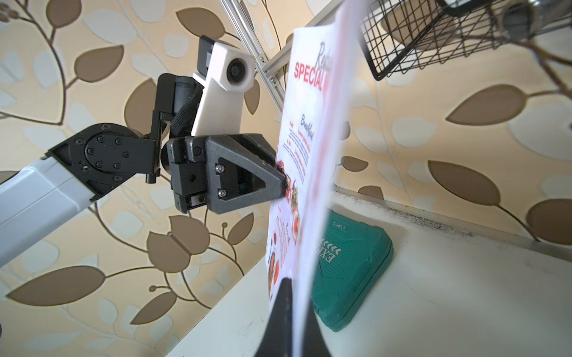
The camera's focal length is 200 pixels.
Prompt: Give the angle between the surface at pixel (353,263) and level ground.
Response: about 4°

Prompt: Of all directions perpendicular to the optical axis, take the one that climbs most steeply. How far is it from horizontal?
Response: about 68°

